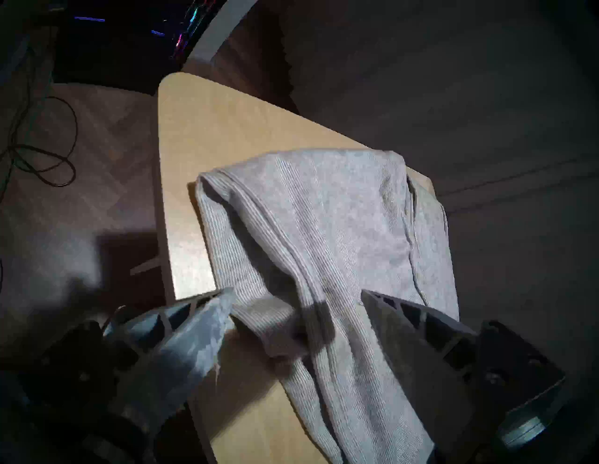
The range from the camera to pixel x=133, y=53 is 62.2 centimeters.
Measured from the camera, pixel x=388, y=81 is 102.7 centimeters away.
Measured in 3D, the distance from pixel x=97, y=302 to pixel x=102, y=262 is 12.2 centimeters.
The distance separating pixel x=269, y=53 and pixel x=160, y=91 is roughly 173.6 centimeters.
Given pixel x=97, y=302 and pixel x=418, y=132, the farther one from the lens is pixel x=418, y=132.
